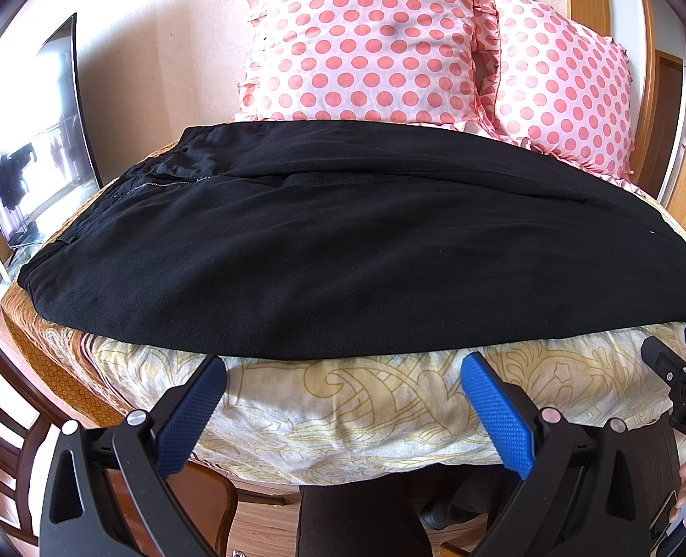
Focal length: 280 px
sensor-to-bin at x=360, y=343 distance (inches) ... no bin visible
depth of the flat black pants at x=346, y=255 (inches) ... 6.3
